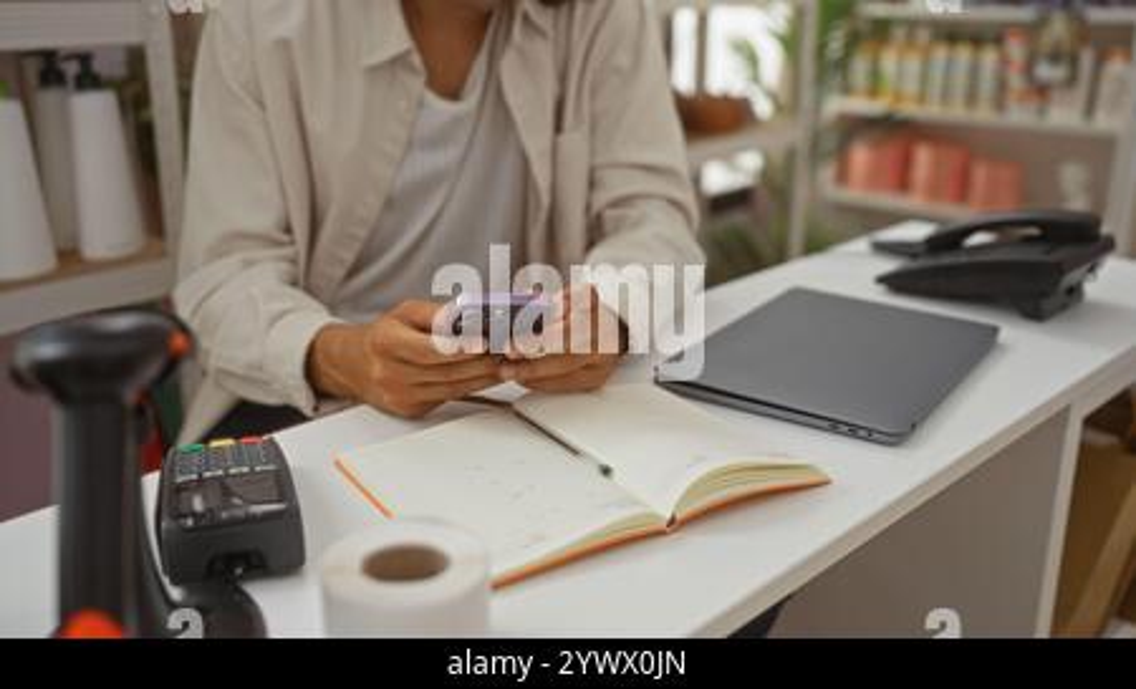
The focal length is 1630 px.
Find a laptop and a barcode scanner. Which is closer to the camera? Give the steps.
Laptop: at (836, 364), depth ≈ 123.2 cm
Barcode scanner: at (112, 473), depth ≈ 82.8 cm
Compare the depths: 82.8 < 123.2
Answer: barcode scanner
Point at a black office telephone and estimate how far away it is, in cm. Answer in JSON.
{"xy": [1005, 261], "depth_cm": 137.4}
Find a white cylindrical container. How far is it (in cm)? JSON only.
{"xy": [104, 172], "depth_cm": 162.5}
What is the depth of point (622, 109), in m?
1.56
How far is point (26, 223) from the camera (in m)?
1.57
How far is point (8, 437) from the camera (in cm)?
164.6
